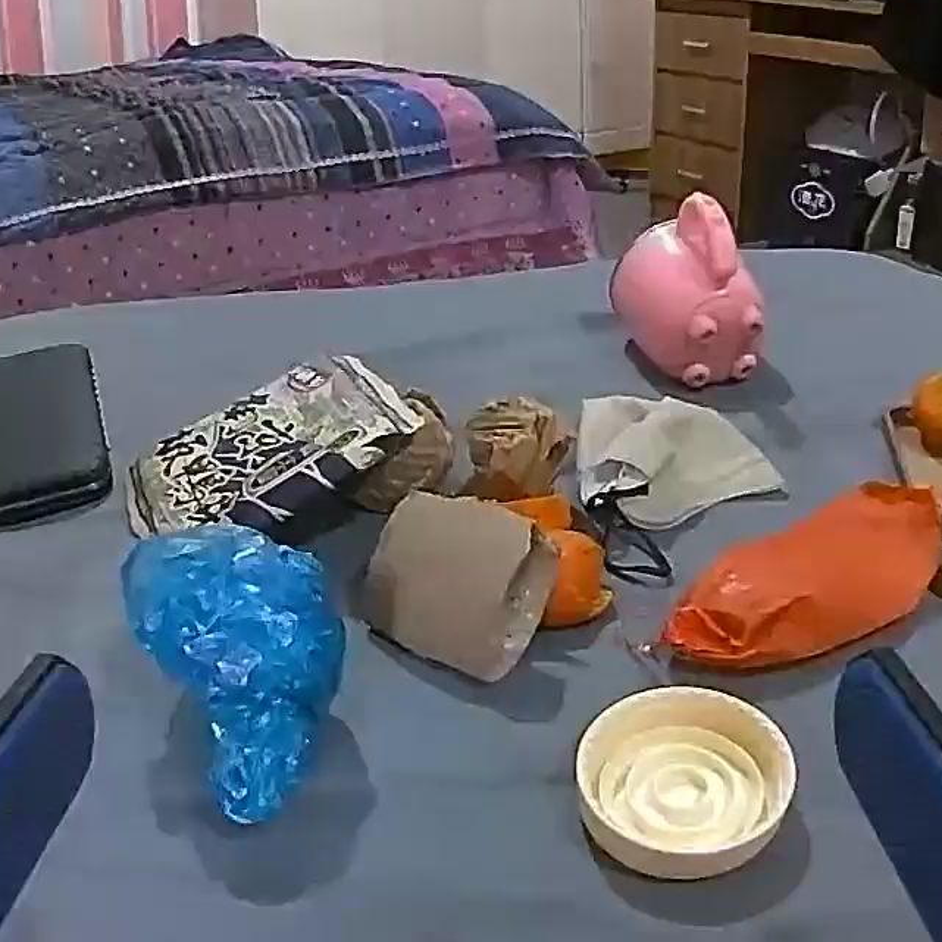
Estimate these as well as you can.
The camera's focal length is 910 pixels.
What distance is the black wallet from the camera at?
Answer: Looks like 40.6 cm.
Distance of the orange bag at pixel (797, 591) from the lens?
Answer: The camera is 28.7 cm from the orange bag at pixel (797, 591).
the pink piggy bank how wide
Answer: Best guess: 7.3 cm.
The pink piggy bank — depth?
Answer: Estimated at 46.0 cm.
